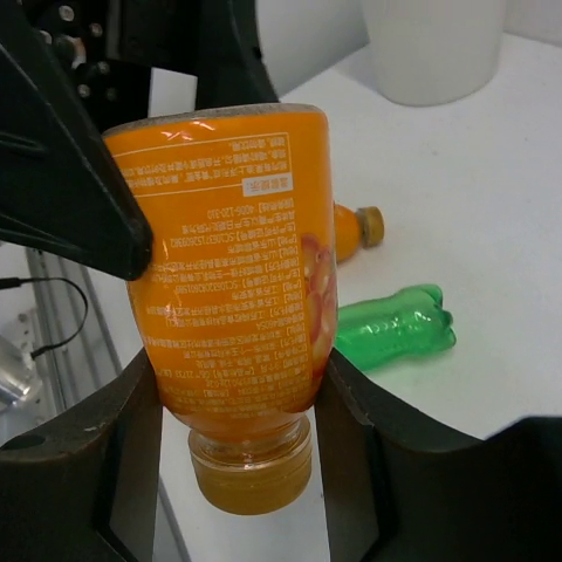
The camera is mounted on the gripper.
Q: If a printer prints this photo starting from its top edge, which of the orange bottle at <234, 299> or the yellow cap at <258, 486> gets printed first?
A: the yellow cap
B: the orange bottle
A: B
Q: With the camera turned upside down around its lens axis, which side of the green bottle at <403, 324> would the yellow cap at <258, 486> be on, left or right?
A: left
B: right
A: B
Q: From the camera's view, would pushing the green bottle at <403, 324> on its left side make it slide toward the orange bottle at <234, 299>?
A: no
B: yes
A: A
Q: If a scanner read this picture from top to bottom, which of the green bottle at <403, 324> or the yellow cap at <258, 486> would get scanned last?
A: the green bottle
B: the yellow cap
A: B
